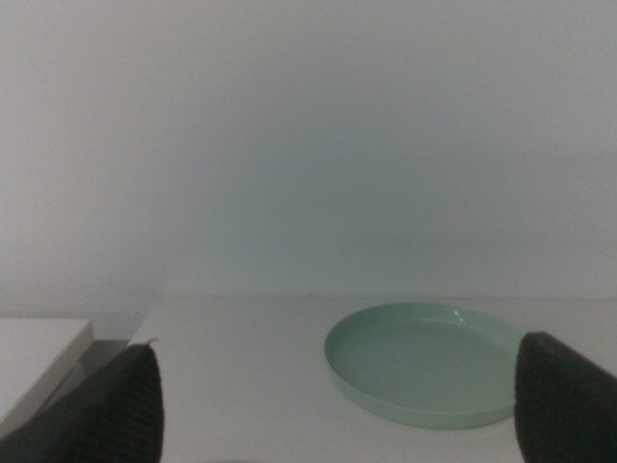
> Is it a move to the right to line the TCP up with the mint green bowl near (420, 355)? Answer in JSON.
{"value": true}
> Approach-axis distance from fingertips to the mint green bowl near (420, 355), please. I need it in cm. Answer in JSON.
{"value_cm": 35.8}
